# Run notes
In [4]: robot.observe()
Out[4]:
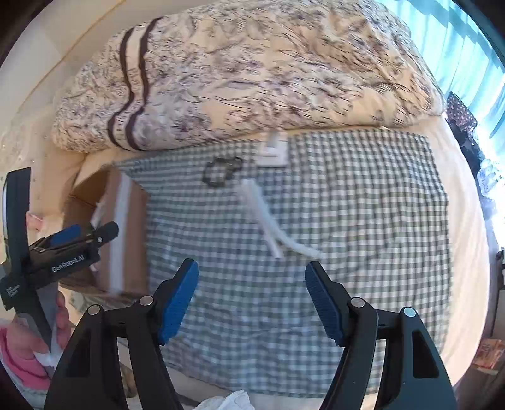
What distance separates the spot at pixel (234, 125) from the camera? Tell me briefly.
It's about 42.0 centimeters away.
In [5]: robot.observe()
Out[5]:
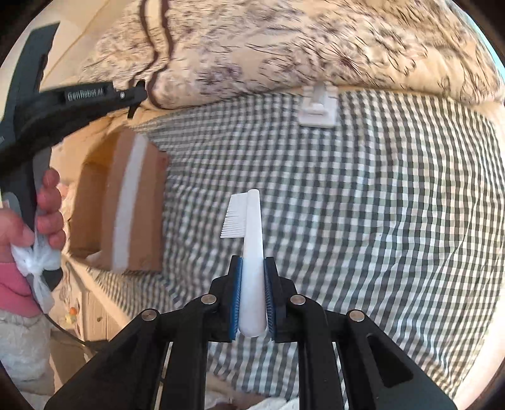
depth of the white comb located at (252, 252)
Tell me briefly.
Looks like 11.9 centimeters.
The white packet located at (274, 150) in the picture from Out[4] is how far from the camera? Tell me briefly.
It's roughly 38.7 centimeters from the lens.
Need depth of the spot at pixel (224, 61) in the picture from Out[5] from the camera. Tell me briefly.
About 30.2 centimeters from the camera.
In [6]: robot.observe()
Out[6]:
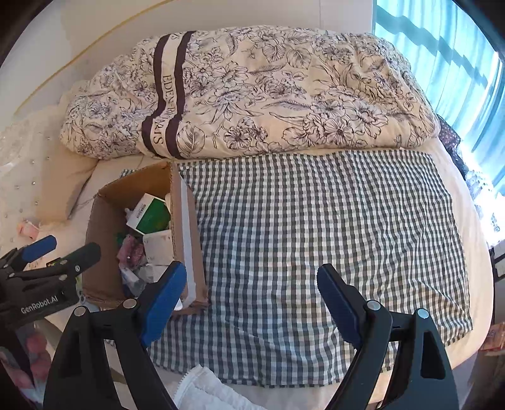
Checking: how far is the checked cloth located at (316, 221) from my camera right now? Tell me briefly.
The depth is 38.7 centimeters.
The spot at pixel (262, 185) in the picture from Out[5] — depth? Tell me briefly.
Roughly 28.1 centimeters from the viewpoint.
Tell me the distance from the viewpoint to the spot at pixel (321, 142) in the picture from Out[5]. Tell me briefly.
I'd estimate 25.3 centimeters.
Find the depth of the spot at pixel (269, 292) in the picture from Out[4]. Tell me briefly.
It's about 29.5 centimeters away.
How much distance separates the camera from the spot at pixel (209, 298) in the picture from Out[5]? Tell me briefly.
It's roughly 7.5 centimeters from the lens.
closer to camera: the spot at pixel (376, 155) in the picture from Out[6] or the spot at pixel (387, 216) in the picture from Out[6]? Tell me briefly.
The spot at pixel (387, 216) in the picture from Out[6], it seems.
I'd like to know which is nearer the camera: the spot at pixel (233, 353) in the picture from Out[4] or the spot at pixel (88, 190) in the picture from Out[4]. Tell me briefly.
The spot at pixel (233, 353) in the picture from Out[4], it seems.
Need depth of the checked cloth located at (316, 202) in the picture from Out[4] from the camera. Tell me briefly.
Depth: 32.4 centimeters.
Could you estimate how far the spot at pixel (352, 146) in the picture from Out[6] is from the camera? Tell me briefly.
46.2 centimeters or so.
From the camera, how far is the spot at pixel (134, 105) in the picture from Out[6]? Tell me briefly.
It's about 58.4 centimeters away.
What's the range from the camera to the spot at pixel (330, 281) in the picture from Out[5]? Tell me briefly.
20.9 centimeters, roughly.
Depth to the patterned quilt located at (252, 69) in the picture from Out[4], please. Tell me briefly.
I'd estimate 37.9 centimeters.
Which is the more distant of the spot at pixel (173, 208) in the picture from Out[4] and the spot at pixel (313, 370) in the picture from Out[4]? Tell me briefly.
The spot at pixel (173, 208) in the picture from Out[4], I'd say.
